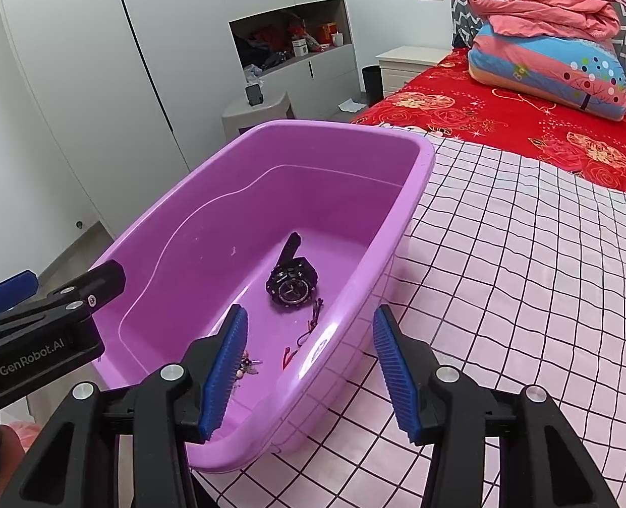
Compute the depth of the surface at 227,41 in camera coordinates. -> 128.0 cm
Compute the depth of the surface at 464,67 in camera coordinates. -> 106.4 cm
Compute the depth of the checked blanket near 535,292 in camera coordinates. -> 34.5 cm
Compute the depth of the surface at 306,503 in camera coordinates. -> 23.9 cm
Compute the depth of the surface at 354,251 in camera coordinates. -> 45.8 cm
